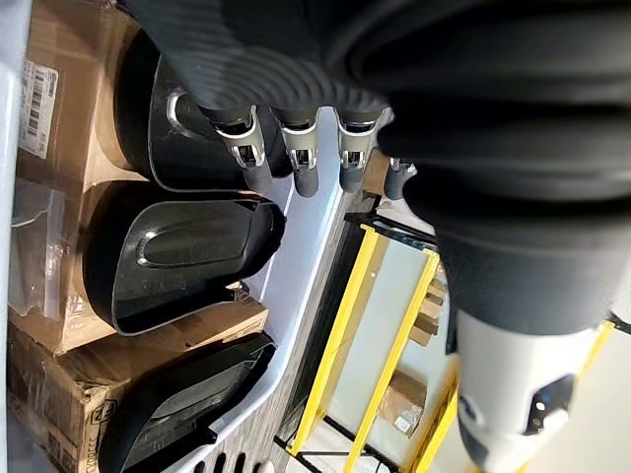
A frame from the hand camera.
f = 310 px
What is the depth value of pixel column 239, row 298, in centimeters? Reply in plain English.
Relative to the camera, pixel column 239, row 298 sits at a depth of 52.7 centimeters.
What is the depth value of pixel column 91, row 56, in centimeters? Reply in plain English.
Relative to the camera, pixel column 91, row 56 sits at a depth of 23.5 centimeters.
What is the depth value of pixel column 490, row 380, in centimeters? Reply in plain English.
Relative to the camera, pixel column 490, row 380 sits at a depth of 6.5 centimeters.
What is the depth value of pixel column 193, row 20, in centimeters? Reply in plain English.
Relative to the camera, pixel column 193, row 20 sits at a depth of 6.7 centimeters.
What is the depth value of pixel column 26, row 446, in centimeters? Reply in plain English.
Relative to the camera, pixel column 26, row 446 sits at a depth of 34.8 centimeters.
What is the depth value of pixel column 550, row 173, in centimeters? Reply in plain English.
Relative to the camera, pixel column 550, row 173 sits at a depth of 4.5 centimeters.
